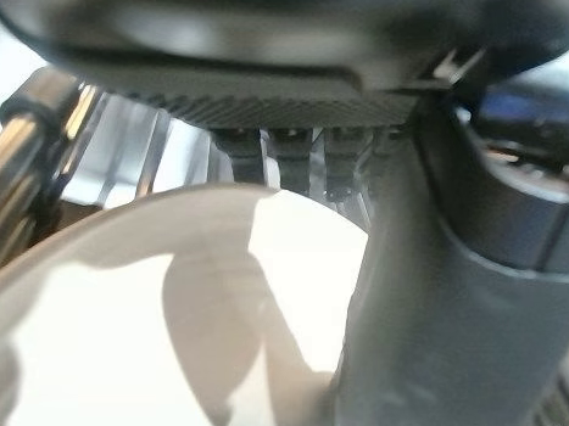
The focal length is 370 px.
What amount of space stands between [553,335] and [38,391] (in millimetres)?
115

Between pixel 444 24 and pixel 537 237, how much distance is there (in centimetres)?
3.0

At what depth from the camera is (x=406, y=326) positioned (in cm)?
5.9

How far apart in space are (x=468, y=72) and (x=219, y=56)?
0.120 ft

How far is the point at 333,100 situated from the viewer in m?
0.06

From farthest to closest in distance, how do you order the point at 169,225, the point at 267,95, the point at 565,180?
the point at 169,225 > the point at 267,95 > the point at 565,180

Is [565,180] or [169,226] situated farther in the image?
[169,226]

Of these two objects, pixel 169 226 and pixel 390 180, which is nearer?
pixel 390 180

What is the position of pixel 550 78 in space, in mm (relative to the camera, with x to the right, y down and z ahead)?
(37, -19, 48)

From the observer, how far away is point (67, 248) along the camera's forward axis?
10.7 cm

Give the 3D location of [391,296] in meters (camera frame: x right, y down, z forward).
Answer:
(0.018, 0.014, 0.060)

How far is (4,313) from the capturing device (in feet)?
0.31

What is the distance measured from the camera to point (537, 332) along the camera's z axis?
50 mm

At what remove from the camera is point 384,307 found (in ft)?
0.20

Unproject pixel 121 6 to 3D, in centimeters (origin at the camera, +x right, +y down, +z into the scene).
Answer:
(-2.1, -2.7, 5.2)

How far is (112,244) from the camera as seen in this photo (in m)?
0.11

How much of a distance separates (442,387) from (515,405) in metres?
0.01

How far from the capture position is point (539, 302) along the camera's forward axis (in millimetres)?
48

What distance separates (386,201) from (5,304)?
0.09 metres

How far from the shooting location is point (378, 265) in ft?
0.20

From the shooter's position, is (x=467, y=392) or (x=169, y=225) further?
(x=169, y=225)

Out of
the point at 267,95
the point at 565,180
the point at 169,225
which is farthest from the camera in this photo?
the point at 169,225

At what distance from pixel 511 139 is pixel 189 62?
4.9 centimetres
